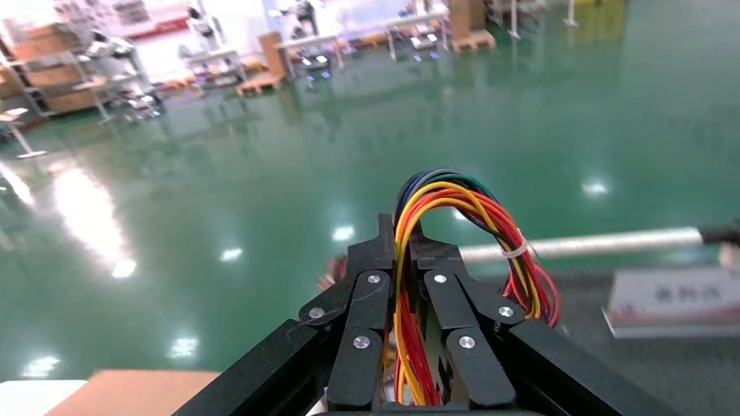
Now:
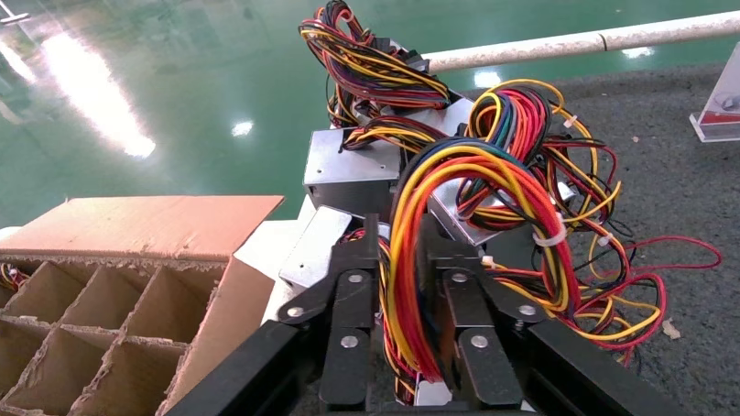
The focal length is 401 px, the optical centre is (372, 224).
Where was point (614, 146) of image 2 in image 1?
hidden
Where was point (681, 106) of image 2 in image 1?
[596, 303]
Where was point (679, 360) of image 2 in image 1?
out of view
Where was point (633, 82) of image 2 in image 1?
[562, 277]
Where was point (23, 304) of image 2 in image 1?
out of view
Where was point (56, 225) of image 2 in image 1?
[92, 401]
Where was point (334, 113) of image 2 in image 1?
hidden
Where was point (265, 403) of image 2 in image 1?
on the gripper
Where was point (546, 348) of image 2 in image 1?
on the gripper
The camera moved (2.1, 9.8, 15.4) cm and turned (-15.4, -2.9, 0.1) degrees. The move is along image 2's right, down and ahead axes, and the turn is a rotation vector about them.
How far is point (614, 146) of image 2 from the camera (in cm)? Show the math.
Match in image 1: hidden, so can't triangulate
Depth by eye ~ 47.2 cm
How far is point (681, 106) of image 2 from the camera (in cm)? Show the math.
Match in image 1: (596, 303)
Lens distortion: small
Corrected for the turn = (596, 303) rotated by (15.4, 2.9, -0.1) degrees = (620, 194)
Parallax in y = 194 - 106 = 88 px
Pixels from centre = 194 - 224 = -30 px
Depth = (focal length * move down - pixels from centre * move ahead) / parallax = (401 * 9.8 - (-30) * 15.4) / 88 = (3929.8 - (-462)) / 88 = 4391.8 / 88 = 49.9 cm
